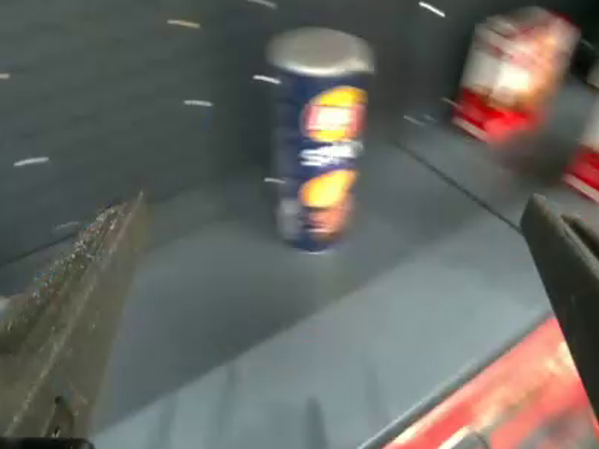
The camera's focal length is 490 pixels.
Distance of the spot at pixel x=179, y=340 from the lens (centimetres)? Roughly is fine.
42 cm
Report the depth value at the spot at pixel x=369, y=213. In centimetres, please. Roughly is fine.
53 cm
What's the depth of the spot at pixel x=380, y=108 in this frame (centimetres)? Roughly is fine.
59 cm
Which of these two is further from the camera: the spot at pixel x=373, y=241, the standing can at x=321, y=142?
The spot at pixel x=373, y=241
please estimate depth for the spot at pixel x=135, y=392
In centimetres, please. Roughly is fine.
39 cm
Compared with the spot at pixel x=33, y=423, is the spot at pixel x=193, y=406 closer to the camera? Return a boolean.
False
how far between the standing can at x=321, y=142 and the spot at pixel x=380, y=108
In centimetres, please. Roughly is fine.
21 cm
